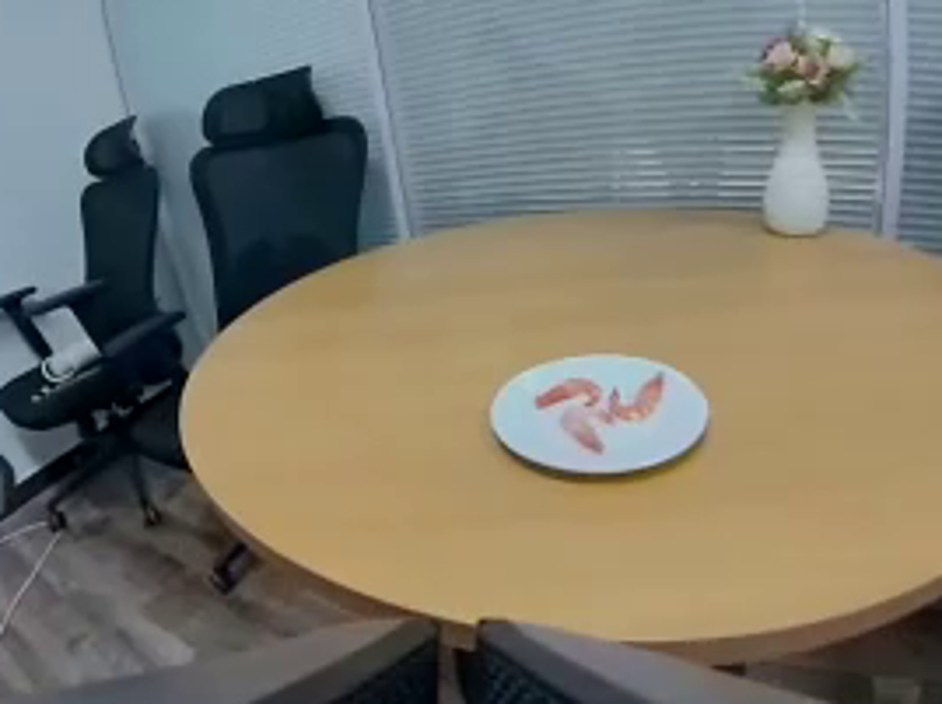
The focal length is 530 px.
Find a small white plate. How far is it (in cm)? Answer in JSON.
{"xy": [604, 464], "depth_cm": 31.2}
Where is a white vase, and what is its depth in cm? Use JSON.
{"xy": [796, 190], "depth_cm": 68.8}
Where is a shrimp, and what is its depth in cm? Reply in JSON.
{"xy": [572, 387], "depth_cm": 40.2}
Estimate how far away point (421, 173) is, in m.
1.241
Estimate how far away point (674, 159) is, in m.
0.966
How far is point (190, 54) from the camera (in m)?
1.363
